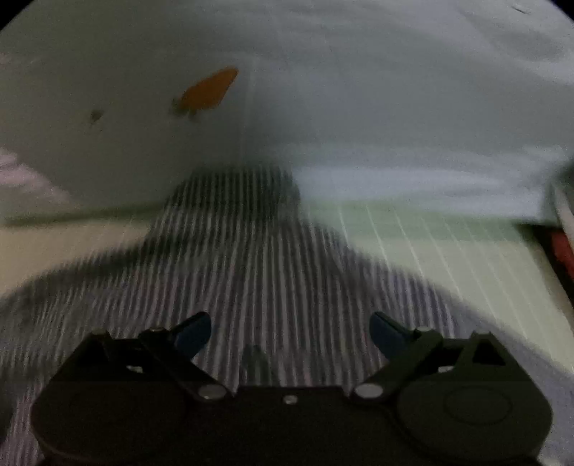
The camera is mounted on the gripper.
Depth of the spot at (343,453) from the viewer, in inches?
1.5 inches
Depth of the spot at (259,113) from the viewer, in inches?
7.2 inches
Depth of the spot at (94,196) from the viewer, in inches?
9.5 inches
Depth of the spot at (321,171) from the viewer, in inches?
9.8 inches
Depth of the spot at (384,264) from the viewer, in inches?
9.7 inches
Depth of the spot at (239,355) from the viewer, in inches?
7.0 inches
